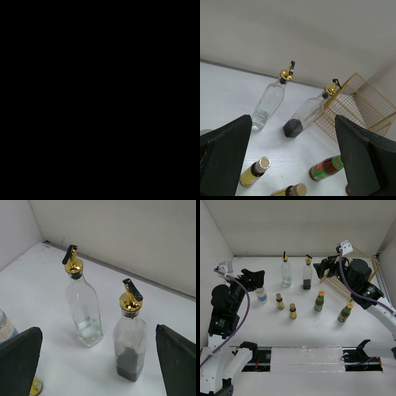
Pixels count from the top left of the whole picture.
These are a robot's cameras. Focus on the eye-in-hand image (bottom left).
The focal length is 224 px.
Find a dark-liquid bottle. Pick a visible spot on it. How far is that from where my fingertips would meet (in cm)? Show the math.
Where the fingertips would meet: at (98, 330), depth ≈ 14.9 cm
Dark-liquid bottle: at (129, 340), depth ≈ 38.8 cm
Forward = object depth - fingertip depth = 38.8 - 14.9 = 23.9 cm
Right of the fingertips ≈ 4.6 cm
Down from the fingertips ≈ 4.9 cm
Total distance = √(forward² + right² + down²) = √(23.9² + 4.6² + 4.9²) = 24.8 cm
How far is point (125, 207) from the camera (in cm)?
61.1
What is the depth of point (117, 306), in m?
0.67
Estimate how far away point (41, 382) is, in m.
0.53
